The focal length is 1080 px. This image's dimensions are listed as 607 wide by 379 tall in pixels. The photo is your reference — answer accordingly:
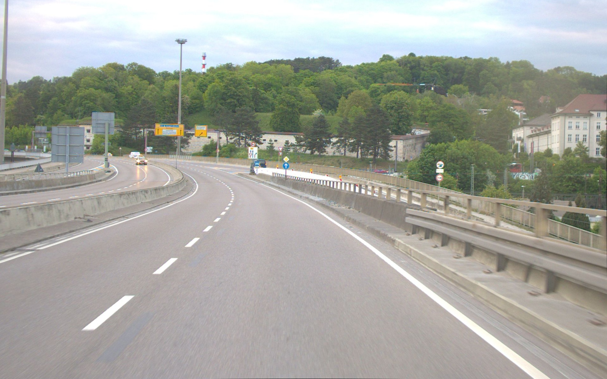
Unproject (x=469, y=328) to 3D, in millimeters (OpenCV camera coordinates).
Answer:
(1666, 1413, 10737)

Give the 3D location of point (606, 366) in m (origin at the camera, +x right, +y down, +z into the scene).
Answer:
(2.29, 1.35, 8.14)

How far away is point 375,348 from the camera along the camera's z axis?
9.50 m

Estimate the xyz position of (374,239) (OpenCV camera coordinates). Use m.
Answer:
(1.69, 1.24, 25.10)

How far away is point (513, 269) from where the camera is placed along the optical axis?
1467 cm

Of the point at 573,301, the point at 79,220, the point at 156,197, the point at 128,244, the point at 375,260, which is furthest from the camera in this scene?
the point at 156,197

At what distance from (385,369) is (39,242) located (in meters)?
15.4

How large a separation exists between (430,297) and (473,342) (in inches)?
144

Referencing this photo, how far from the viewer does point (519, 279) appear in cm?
1404

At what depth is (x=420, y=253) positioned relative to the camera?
19741mm

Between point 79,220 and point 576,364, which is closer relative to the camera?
point 576,364

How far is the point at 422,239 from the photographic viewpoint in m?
22.1

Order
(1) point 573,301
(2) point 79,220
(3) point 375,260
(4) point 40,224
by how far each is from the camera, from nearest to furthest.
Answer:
(1) point 573,301, (3) point 375,260, (4) point 40,224, (2) point 79,220

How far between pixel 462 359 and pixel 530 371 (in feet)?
2.24

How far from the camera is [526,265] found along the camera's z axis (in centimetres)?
1403

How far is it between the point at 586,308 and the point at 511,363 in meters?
2.51

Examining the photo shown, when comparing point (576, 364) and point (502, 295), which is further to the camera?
point (502, 295)

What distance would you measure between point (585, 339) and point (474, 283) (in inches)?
194

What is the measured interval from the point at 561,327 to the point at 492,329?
121cm

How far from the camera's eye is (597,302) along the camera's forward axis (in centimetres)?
1067

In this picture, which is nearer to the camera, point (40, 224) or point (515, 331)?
point (515, 331)

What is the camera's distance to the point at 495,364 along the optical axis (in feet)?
28.6

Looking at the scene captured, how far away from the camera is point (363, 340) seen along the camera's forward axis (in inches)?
394
